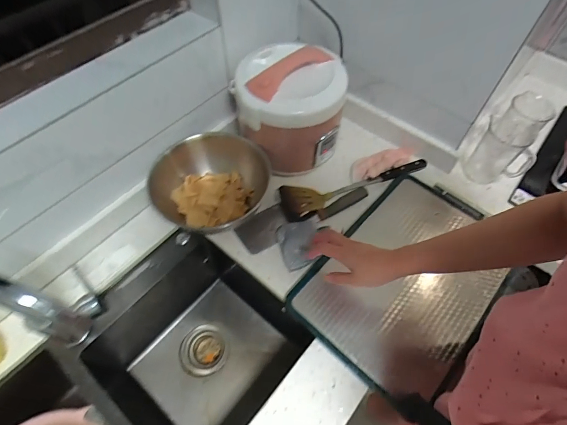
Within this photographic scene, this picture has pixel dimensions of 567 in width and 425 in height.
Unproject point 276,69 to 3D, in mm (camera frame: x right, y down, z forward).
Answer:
(-12, -266, 639)

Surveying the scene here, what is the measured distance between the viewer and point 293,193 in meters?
0.760

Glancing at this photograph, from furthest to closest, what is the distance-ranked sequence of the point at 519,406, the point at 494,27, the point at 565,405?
the point at 494,27, the point at 519,406, the point at 565,405

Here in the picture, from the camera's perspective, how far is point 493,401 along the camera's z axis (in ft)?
1.066

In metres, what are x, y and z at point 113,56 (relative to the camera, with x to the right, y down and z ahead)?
(-0.290, -0.266, 0.586)

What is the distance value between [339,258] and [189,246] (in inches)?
14.44

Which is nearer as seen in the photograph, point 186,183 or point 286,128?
point 286,128

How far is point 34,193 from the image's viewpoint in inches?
26.40

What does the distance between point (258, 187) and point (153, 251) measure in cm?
27.6

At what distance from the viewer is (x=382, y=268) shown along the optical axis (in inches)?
19.44

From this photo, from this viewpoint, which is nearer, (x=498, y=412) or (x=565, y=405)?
(x=565, y=405)

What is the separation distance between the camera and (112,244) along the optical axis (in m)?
0.731

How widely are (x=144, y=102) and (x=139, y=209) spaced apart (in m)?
0.218

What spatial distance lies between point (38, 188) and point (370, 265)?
639 mm

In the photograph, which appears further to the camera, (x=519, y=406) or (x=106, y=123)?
(x=106, y=123)

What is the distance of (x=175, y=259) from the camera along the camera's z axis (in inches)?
29.57

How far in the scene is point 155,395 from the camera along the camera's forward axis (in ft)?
2.424

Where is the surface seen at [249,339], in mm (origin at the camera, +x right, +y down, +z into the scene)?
(-81, 300, 816)

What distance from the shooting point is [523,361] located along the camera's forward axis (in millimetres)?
330

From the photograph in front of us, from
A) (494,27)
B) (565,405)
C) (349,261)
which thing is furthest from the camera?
(494,27)

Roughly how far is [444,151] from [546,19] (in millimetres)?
462

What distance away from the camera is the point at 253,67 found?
704 mm

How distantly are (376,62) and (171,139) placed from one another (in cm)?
56.5
